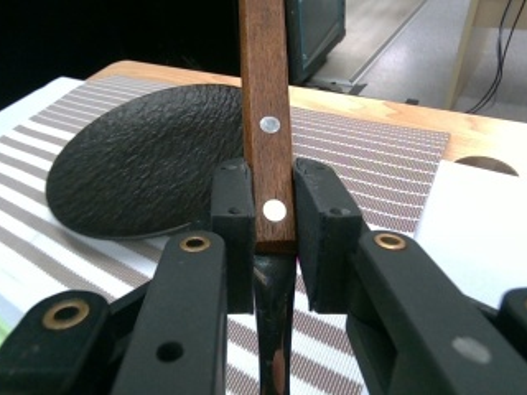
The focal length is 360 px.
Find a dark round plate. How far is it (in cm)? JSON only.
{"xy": [132, 168], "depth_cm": 32.1}
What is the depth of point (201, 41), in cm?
139.7
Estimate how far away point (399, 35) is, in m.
2.028
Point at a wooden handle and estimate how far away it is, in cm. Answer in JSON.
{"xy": [264, 30], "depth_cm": 10.8}
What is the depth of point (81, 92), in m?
0.472
